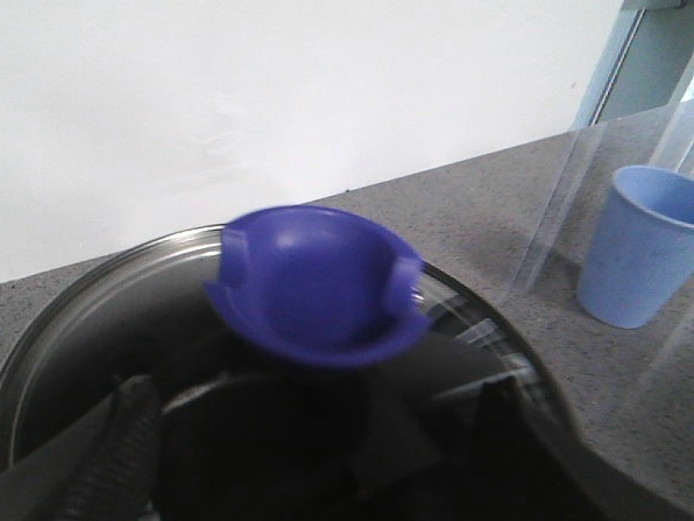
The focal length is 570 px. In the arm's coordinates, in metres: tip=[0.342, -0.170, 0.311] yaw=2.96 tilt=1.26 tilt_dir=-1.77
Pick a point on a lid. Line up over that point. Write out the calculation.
Lid: pixel (77, 315)
Going straight down, the gripper lands at: (303, 519)
Offset right in the picture: about -0.078 m
Offset up in the picture: about 0.071 m
Picture right, in the arm's axes = (cos(yaw), sin(yaw)) = (cos(2.96), sin(2.96)) = (-0.984, 0.181)
Picture up, in the arm's axes = (-sin(yaw), cos(yaw)) = (-0.181, -0.984)
Move = offset right * picture right + offset up * picture up = -0.078 * (-0.984, 0.181) + 0.071 * (-0.181, -0.984) = (0.064, -0.084) m
Target = tip + move = (0.342, -0.170) + (0.064, -0.084) = (0.406, -0.254) m
Length of the move = sqrt(0.064^2 + (-0.084)^2) = 0.106 m
Lined up before the move (within 0.02 m)? 0.106 >= 0.02, so no
